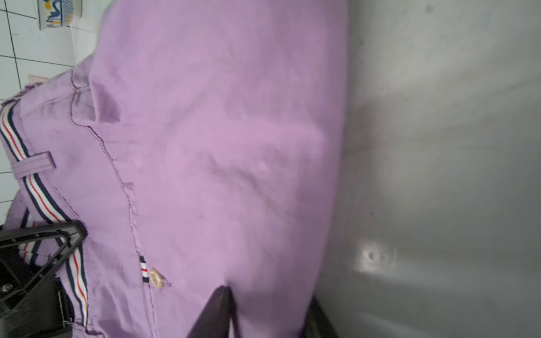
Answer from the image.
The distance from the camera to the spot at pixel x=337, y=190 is 3.0 inches.
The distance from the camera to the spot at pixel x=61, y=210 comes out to 7.3 inches.
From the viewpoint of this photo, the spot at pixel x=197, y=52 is 3.0 inches away.
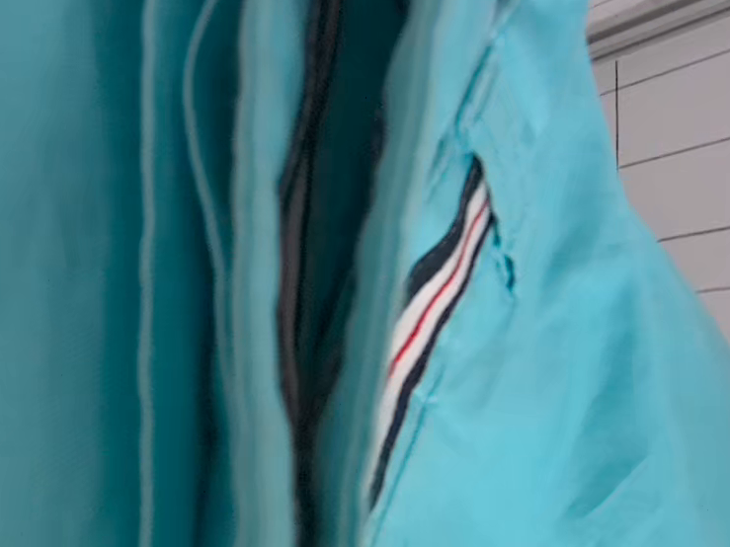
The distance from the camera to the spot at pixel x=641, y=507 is 7.8 inches.
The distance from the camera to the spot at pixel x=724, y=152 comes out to 30.9 inches.
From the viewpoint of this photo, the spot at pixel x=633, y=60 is 33.2 inches away.
